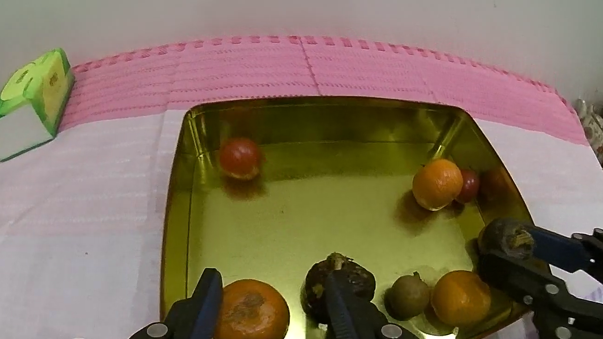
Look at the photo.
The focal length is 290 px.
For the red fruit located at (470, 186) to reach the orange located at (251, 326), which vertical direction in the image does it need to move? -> down
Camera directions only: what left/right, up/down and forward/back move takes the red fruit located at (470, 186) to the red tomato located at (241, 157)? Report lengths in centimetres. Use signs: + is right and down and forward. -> [-17.6, -1.8, 0.6]
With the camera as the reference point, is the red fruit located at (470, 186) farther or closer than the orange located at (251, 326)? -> farther
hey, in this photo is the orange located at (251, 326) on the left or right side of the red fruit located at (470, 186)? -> left
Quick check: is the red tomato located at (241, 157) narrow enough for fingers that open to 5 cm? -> Yes
